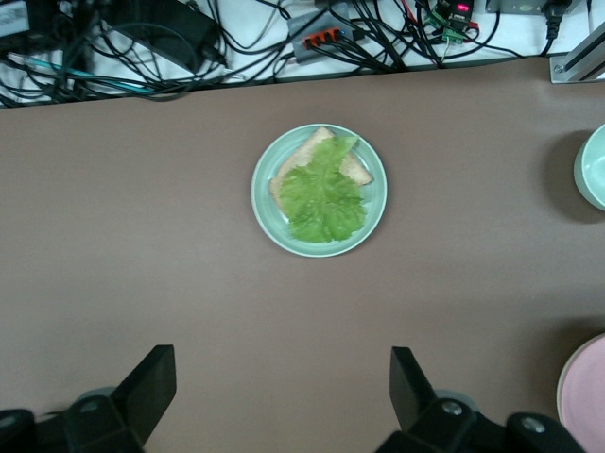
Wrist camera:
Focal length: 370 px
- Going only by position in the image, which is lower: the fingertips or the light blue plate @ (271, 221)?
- The fingertips
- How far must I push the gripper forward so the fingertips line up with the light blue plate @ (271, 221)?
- Approximately 39.2 centimeters
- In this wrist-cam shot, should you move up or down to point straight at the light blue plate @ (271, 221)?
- Up
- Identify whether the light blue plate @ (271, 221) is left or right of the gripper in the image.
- Left
